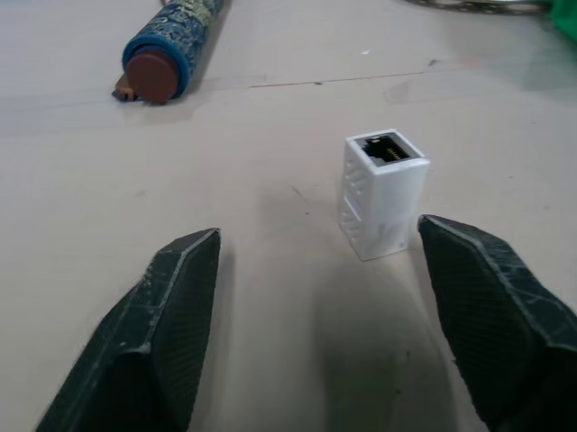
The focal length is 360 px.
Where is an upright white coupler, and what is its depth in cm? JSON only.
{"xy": [382, 192], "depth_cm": 9.6}
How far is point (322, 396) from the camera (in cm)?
8.3
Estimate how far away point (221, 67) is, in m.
0.22
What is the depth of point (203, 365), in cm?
8.8
